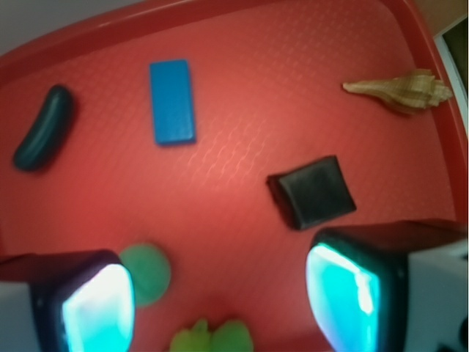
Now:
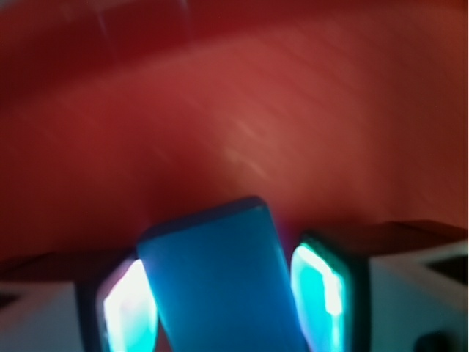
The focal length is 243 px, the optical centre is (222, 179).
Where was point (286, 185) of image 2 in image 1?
[205, 77]
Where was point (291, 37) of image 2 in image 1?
[209, 30]
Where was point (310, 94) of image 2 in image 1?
[215, 48]
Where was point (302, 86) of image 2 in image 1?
[212, 45]
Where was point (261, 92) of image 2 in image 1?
[198, 47]
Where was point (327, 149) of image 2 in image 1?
[221, 66]
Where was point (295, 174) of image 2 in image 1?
[209, 74]
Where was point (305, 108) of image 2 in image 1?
[213, 52]
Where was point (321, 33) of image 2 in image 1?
[220, 28]
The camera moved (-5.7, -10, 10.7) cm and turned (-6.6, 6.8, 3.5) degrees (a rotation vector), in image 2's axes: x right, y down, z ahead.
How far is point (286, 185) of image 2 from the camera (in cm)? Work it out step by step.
In image 1: (205, 77)
Lens distortion: small
Corrected for the turn = (205, 77) rotated by (6.6, -6.8, -3.5) degrees = (166, 42)
Disparity in y = 42 - 185 = -143 px
Pixels from centre = 42 - 179 = -137 px
Depth = (focal length · move down - pixels from centre · move ahead) / disparity = (243 · (-10) - (-137) · 10.7) / (-143) = (-2430 - (-1465.9)) / (-143) = -964.1 / (-143) = 6.7 cm
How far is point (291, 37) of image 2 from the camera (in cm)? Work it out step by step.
In image 1: (209, 30)
Lens distortion: too large to triangulate
Depth ≈ 6.1 cm
